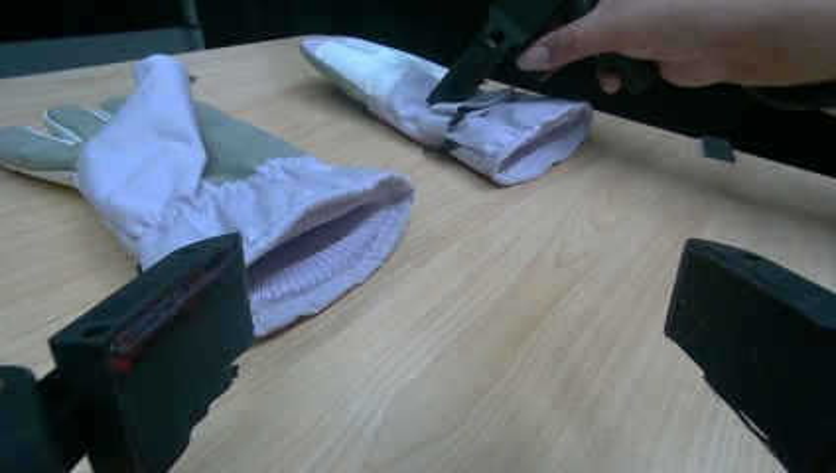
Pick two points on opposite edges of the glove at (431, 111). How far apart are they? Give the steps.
Real span ≈ 20.0 cm
Opposite edges: (338, 85), (573, 152)
Apparent span = sqrt((573 - 338)^2 + (152 - 85)^2) = 244 px
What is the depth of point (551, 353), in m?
0.17
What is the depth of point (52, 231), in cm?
20.4
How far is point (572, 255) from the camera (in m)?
0.22
